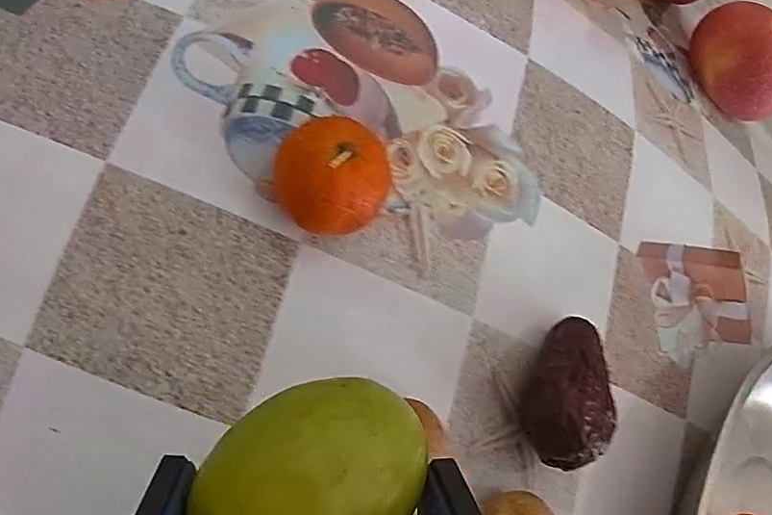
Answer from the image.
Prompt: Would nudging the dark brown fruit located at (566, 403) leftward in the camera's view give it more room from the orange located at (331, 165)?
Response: No

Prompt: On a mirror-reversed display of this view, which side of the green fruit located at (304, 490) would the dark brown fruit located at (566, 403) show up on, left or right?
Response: Left

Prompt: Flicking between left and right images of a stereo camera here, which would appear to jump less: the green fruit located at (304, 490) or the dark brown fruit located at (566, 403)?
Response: The dark brown fruit

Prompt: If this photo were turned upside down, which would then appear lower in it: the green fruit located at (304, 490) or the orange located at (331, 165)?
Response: The orange

